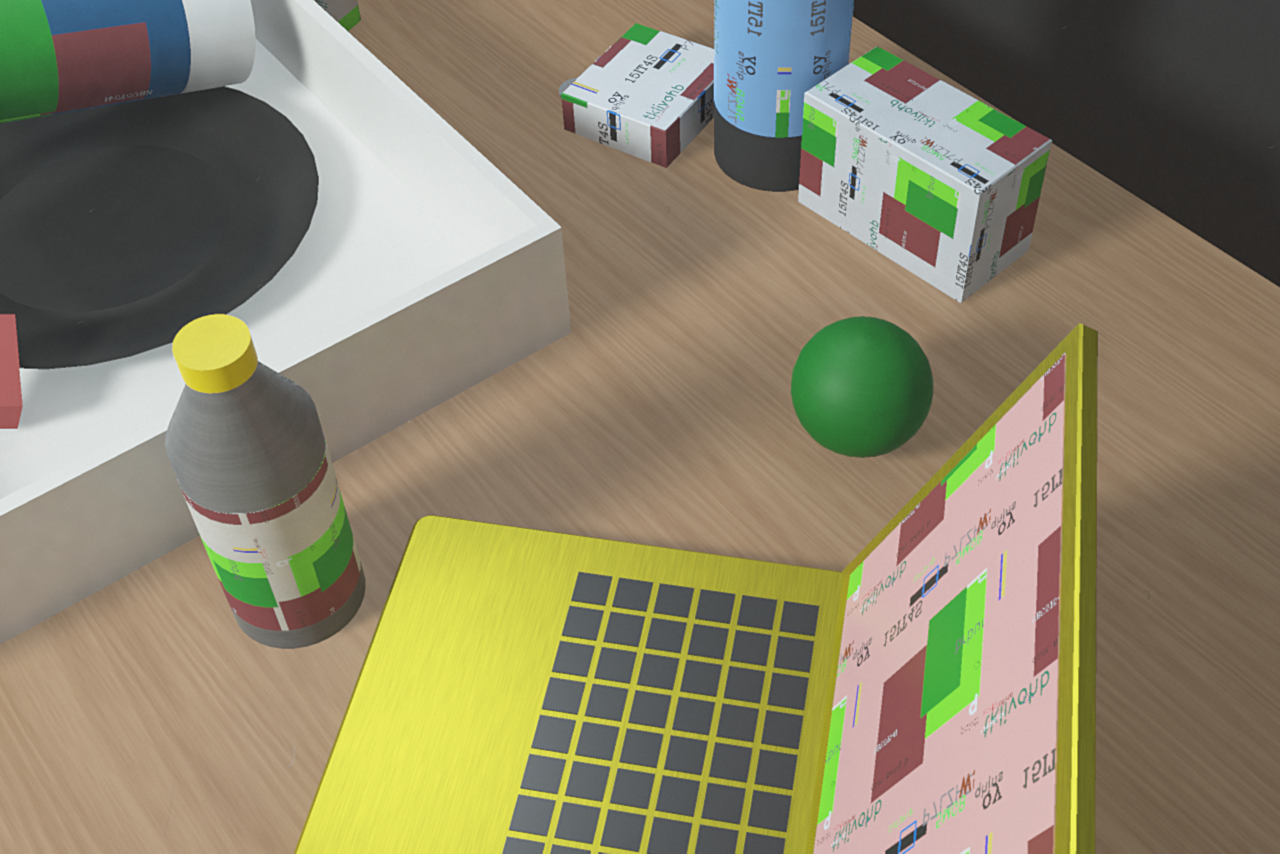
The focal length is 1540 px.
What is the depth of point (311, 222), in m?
0.89
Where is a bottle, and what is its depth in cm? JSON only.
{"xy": [262, 489], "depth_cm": 61.7}
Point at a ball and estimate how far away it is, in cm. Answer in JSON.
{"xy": [862, 387], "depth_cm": 71.4}
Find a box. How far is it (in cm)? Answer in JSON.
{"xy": [921, 171], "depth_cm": 79.6}
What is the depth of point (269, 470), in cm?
61.4
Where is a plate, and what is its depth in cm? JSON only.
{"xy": [145, 220], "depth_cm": 88.8}
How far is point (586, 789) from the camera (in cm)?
63.5
